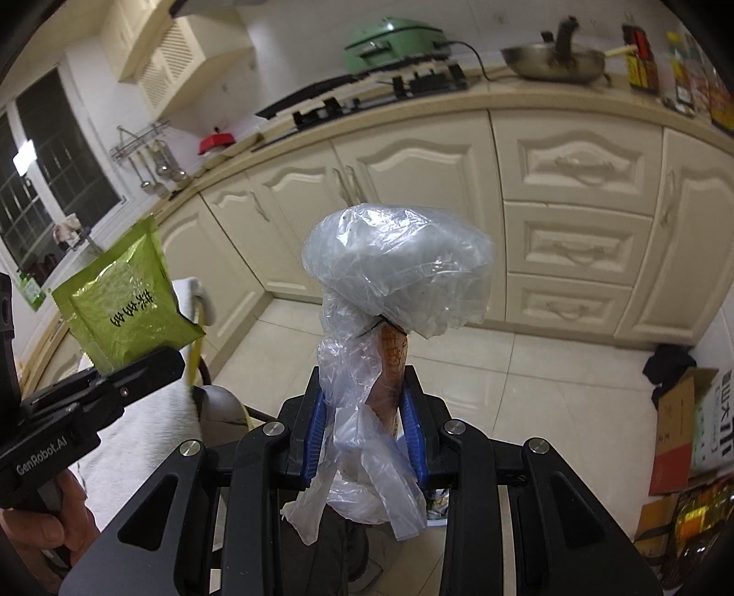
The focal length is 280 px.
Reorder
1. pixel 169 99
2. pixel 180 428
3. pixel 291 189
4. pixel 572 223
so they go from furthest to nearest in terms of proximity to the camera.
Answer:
pixel 169 99
pixel 291 189
pixel 572 223
pixel 180 428

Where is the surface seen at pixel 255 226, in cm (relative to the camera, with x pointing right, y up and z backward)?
(-43.1, 31.0, -108.4)

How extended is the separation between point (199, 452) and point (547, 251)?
767 millimetres

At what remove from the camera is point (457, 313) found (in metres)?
0.094

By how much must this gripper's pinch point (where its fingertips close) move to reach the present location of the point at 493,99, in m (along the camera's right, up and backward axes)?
(0.257, 0.426, -0.267)

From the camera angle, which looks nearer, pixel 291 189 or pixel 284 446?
pixel 284 446

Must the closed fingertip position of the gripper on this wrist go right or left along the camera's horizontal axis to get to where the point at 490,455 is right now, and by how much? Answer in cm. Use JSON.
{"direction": "right", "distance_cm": 3.5}

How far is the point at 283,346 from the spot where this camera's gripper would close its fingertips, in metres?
1.205

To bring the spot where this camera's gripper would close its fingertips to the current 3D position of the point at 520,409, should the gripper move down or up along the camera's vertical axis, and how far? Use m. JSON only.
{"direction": "down", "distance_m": 0.293}

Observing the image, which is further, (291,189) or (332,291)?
(291,189)

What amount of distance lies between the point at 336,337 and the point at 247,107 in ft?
5.452

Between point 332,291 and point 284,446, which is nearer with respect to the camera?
point 284,446

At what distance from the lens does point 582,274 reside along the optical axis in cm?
58.4

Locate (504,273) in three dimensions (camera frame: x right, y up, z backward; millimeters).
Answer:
(408, 80, -723)

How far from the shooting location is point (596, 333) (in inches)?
27.27

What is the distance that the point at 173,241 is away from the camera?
102.7cm

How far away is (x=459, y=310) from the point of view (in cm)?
9.3

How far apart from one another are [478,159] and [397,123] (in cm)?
19.7

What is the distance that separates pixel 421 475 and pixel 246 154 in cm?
120.9

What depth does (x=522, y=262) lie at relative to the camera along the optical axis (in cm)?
66.4

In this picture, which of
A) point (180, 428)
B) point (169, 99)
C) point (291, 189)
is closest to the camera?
point (180, 428)

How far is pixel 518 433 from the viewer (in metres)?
0.668

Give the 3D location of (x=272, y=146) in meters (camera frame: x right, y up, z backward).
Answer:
(-0.263, 0.468, -0.735)

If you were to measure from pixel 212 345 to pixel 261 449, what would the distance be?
138.7 centimetres

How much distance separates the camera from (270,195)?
90.2cm

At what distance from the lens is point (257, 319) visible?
4.825 feet

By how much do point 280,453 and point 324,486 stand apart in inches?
1.38
